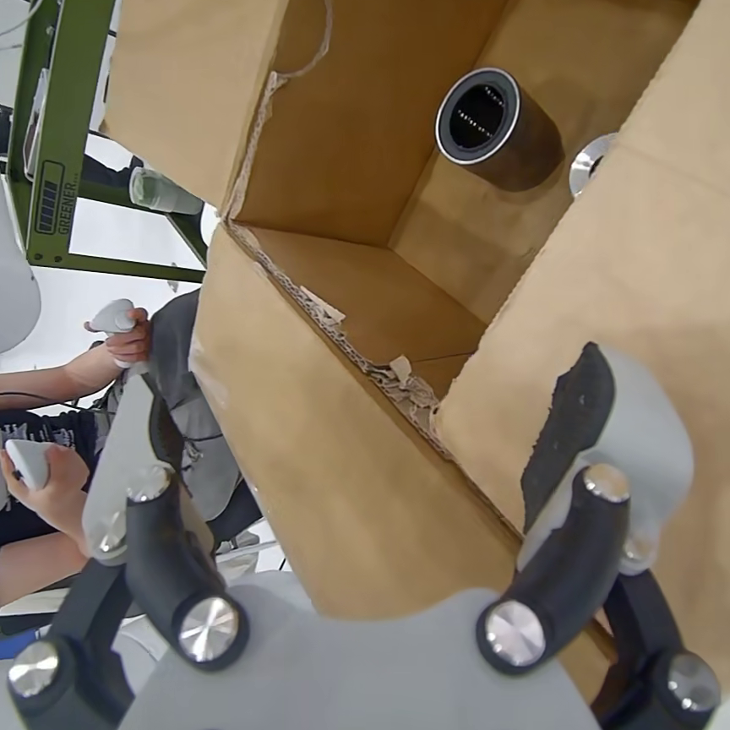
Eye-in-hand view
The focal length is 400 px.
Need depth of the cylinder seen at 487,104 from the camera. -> The distance from the camera to the cylinder seen at 487,104 is 22.4 cm.
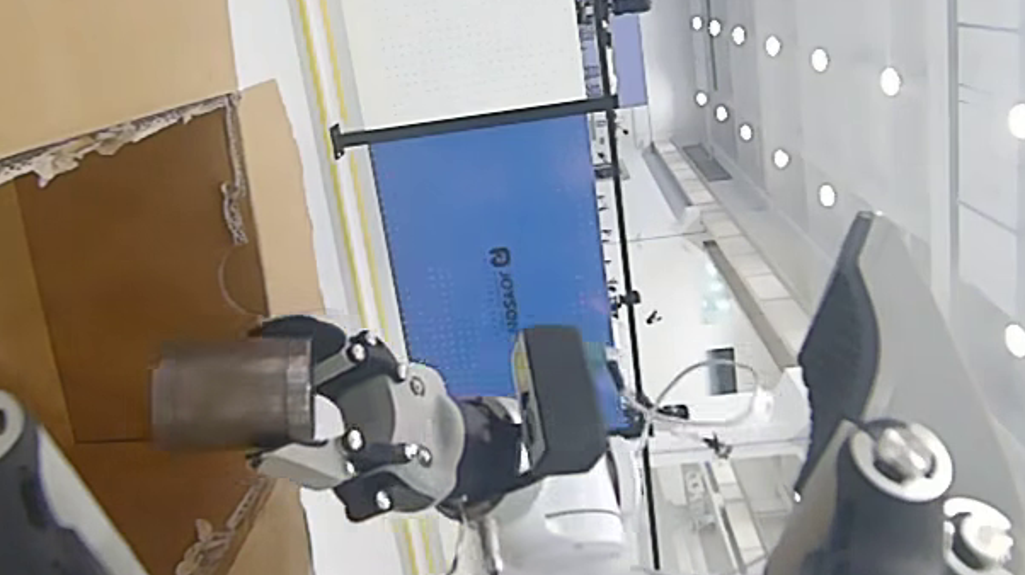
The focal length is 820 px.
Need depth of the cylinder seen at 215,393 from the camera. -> The distance from the camera to the cylinder seen at 215,393 is 35.0 cm.
